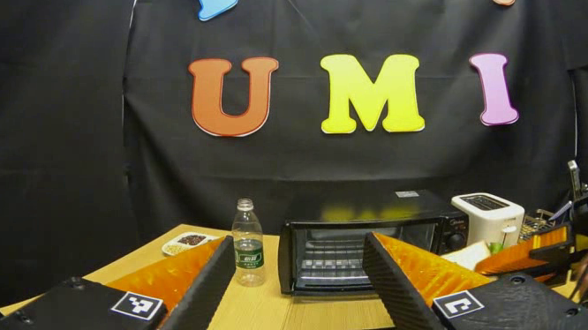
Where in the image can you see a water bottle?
(247, 243)

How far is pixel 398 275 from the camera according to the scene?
0.105 m

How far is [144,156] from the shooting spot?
0.891 meters

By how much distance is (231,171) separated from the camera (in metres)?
0.881

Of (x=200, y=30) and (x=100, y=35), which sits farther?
(x=200, y=30)

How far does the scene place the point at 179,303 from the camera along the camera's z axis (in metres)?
0.085

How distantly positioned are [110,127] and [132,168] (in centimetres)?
17.9

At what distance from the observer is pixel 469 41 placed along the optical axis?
2.581 ft

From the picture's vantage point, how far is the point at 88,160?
70.7cm

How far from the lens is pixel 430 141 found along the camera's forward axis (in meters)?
0.825

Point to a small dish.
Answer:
(189, 243)

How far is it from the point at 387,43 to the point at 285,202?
688mm

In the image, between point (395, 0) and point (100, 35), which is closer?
point (100, 35)

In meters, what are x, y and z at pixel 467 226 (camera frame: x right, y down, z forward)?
(0.284, 0.130, 0.400)

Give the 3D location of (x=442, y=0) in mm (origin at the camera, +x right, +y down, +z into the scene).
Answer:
(584, -695, 800)

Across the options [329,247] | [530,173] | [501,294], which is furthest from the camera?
[530,173]

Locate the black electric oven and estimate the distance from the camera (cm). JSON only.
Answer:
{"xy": [332, 255], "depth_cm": 56.5}

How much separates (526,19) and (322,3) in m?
0.845

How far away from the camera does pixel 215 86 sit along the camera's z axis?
34.04 inches

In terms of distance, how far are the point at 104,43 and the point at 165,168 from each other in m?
0.529
